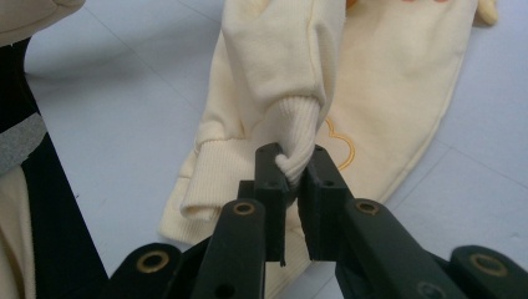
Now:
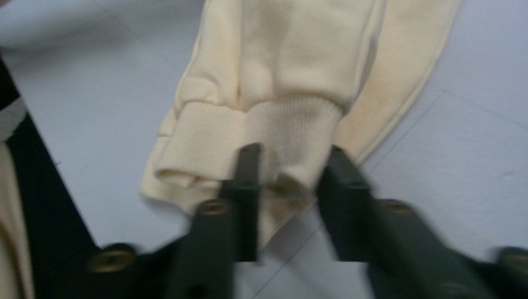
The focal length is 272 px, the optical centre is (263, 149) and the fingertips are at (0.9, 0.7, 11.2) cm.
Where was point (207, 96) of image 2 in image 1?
[217, 135]
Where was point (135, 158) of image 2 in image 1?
[153, 197]
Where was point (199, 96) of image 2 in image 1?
[211, 136]
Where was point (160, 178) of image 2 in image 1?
[185, 216]
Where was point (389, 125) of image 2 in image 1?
[397, 179]
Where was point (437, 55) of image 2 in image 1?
[442, 113]
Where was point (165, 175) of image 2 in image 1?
[190, 212]
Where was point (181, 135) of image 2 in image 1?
[200, 172]
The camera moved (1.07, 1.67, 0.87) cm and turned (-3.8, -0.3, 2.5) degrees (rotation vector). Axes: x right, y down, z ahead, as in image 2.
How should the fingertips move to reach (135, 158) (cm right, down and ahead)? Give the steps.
Same point in image 1: (153, 197)
Lens distortion: small
With the camera's turn undone = (153, 197) rotated by (3.8, 0.3, -2.5) degrees = (158, 183)
Parallax in y = 183 - 158 = 25 px
Pixels from centre = 183 - 149 = 34 px
Depth = (focal length * move down - pixels from centre * move ahead) / parallax = (272 * 1.67 - 34 * 0.87) / 25 = (454.24 - 29.58) / 25 = 424.66 / 25 = 17.0 cm
Right of the camera = (x - centre x) * depth / focal length = (135 - 263) * 17.0 / 272 = -8.0 cm
Down from the camera = (y - centre y) * depth / focal length = (158 - 149) * 17.0 / 272 = 0.6 cm
Offset = (right, down, depth) - fingertips = (-8.0, 0.6, 17.0) - (0.9, 0.7, 11.2) = (-8.9, -0.1, 5.8) cm
If I closed now, would that point be between the fingertips? no
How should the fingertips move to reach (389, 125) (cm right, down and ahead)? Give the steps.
Same point in image 1: (397, 179)
Lens distortion: small
With the camera's turn undone = (397, 179) rotated by (3.8, 0.3, -2.5) degrees = (399, 155)
Parallax in y = 155 - 125 = 30 px
Pixels from centre = 155 - 149 = 6 px
Depth = (focal length * move down - pixels from centre * move ahead) / parallax = (272 * 1.67 - 6 * 0.87) / 30 = (454.24 - 5.22) / 30 = 449.02 / 30 = 15.0 cm
Right of the camera = (x - centre x) * depth / focal length = (389 - 263) * 15.0 / 272 = 6.9 cm
Down from the camera = (y - centre y) * depth / focal length = (125 - 149) * 15.0 / 272 = -1.3 cm
Offset = (right, down, depth) - fingertips = (6.9, -1.3, 15.0) - (0.9, 0.7, 11.2) = (6.0, -2.0, 3.8) cm
If I closed now, would that point be between the fingertips? no
